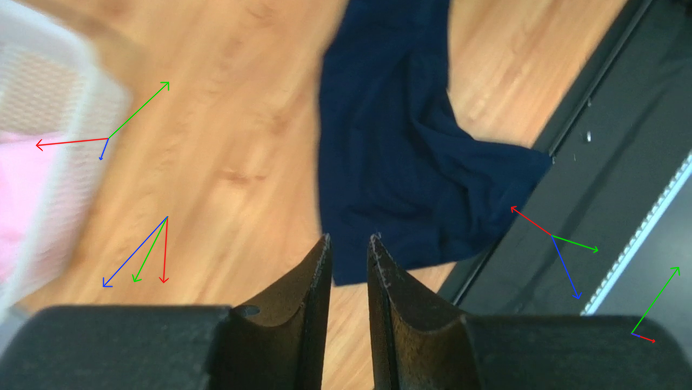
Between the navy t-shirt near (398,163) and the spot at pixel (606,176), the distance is 23.2 centimeters.
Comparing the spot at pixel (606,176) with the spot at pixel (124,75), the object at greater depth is the spot at pixel (124,75).
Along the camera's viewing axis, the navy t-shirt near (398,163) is 41.5 centimeters out.
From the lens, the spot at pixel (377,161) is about 41.8 centimeters away.
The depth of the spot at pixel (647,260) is 38.4 centimeters.
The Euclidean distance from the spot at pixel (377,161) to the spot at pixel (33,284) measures 44.3 centimeters.
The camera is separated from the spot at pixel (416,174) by 41.3 centimeters.
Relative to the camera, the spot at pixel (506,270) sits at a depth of 40.7 centimeters.
